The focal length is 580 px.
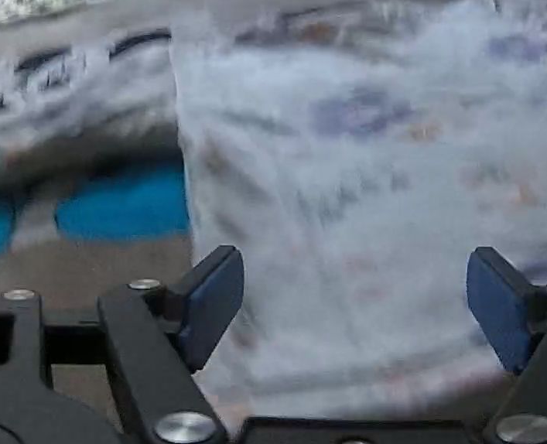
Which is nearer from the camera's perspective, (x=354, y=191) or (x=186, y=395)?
(x=186, y=395)

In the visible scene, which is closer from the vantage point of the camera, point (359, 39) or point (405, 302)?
point (405, 302)

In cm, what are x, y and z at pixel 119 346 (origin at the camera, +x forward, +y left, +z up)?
(8.6, 2.4, -1.9)

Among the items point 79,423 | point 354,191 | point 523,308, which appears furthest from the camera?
point 354,191

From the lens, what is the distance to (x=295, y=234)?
246mm

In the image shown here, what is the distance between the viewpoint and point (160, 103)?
0.333m

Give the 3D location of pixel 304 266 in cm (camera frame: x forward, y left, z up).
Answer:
(23.0, -1.2, -1.8)

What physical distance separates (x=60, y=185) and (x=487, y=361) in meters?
0.238

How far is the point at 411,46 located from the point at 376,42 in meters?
0.025

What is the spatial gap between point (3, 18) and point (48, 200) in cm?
49.0

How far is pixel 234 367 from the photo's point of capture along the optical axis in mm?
202

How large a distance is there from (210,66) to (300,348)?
0.245 metres

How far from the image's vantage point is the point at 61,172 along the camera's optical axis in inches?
12.56

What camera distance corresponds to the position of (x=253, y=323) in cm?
21.4

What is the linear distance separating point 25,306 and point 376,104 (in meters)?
0.257

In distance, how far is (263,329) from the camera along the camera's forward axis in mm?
212

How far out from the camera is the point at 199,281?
0.122 metres

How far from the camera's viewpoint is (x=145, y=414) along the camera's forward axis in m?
0.067

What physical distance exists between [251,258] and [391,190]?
2.87 inches

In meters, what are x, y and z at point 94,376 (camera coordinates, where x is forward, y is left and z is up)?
(0.205, 0.068, -0.059)

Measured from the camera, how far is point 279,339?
0.207 m

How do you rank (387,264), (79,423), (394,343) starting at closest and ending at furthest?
1. (79,423)
2. (394,343)
3. (387,264)

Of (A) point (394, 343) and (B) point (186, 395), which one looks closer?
(B) point (186, 395)
